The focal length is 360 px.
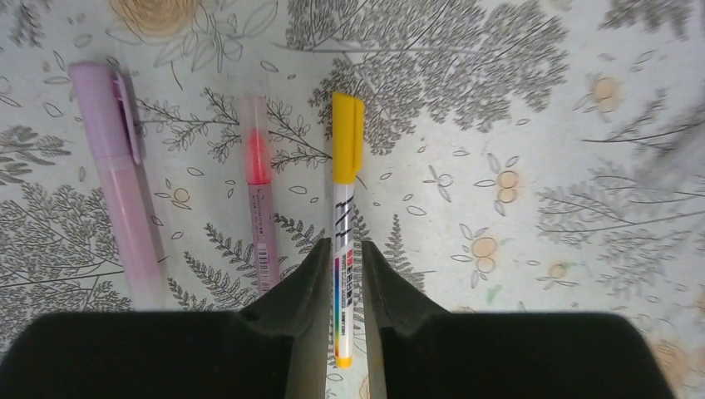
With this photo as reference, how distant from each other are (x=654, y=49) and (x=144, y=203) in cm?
25.6

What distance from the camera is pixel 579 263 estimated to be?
0.188 metres

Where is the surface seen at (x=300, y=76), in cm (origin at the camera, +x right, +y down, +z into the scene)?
(-2.5, -5.9, 16.6)

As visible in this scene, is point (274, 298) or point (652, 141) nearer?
point (274, 298)

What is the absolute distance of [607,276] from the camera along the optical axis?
190mm

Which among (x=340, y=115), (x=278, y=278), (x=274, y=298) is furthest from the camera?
(x=278, y=278)

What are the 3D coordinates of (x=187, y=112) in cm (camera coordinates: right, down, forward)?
(-7.9, -4.3, 16.9)

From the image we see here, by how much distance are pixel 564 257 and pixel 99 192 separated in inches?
9.50

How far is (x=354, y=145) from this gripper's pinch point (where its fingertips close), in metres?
0.049

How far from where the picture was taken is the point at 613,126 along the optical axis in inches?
6.80

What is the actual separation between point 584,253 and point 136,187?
226 mm

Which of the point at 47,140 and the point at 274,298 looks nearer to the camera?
the point at 274,298

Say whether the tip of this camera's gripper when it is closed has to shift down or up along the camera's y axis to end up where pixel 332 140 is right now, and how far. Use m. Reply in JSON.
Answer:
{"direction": "up", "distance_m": 0.049}

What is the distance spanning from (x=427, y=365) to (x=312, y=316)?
0.042m

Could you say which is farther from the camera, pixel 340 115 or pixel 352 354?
pixel 352 354

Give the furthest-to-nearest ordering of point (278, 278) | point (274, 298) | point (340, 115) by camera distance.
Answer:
point (278, 278) → point (340, 115) → point (274, 298)

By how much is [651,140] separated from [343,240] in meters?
0.160

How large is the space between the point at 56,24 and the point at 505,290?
252 millimetres

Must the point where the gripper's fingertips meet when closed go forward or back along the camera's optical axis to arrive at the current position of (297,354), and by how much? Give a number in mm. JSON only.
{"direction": "back", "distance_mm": 94}

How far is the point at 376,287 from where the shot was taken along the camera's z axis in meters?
0.096

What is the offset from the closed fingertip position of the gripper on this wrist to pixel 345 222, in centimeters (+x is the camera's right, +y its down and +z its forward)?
(-0.2, -0.9, 2.5)

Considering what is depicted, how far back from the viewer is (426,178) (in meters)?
0.177

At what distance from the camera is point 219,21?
161 mm

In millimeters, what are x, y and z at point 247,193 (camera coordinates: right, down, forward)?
(-53, -5, 178)

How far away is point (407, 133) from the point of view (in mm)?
172

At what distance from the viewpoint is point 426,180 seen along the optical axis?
17.8cm

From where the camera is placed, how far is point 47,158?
17.3cm
